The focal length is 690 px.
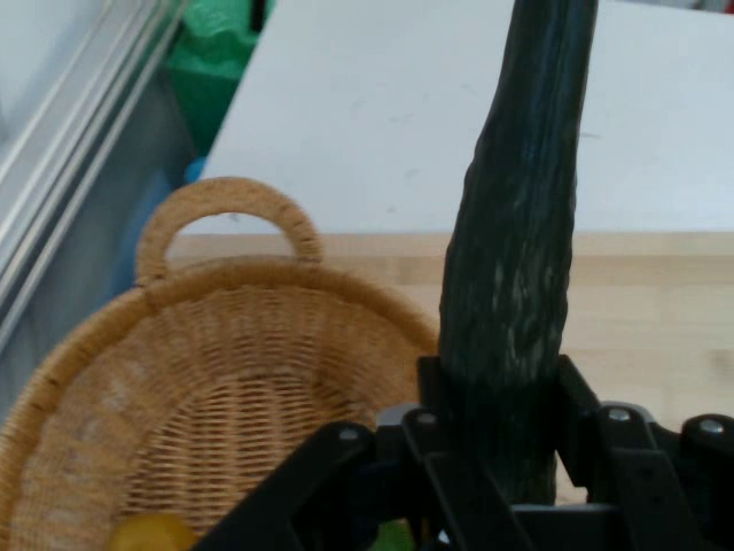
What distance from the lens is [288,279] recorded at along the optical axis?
16.40 inches

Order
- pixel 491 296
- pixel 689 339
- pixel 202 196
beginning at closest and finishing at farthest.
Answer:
pixel 491 296, pixel 202 196, pixel 689 339

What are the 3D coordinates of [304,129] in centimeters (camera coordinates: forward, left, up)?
(59.2, 5.4, 12.5)

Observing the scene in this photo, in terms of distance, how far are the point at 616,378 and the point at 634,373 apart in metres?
0.013

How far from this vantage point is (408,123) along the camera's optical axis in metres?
0.591

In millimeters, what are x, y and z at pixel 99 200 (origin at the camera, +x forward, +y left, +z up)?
(777, 298, 83)

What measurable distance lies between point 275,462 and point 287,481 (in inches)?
12.35

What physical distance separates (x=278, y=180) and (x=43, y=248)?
206mm

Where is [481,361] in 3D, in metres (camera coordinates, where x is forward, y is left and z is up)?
(0.160, -0.026, -0.020)

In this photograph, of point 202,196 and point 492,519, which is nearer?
point 492,519

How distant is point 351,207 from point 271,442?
203mm

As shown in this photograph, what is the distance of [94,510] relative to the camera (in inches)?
15.71

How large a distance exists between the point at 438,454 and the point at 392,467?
0.054 feet

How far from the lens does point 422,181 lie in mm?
557

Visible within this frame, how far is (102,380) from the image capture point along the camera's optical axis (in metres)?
0.408

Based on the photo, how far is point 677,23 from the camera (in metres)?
0.642

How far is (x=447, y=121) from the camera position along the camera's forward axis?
59.1 centimetres

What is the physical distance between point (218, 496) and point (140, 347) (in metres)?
0.100

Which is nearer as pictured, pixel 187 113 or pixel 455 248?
pixel 455 248

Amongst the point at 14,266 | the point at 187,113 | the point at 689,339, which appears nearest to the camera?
the point at 689,339

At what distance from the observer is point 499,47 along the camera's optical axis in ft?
2.082

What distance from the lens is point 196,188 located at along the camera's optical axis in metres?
0.382

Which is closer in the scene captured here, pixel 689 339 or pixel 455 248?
pixel 455 248
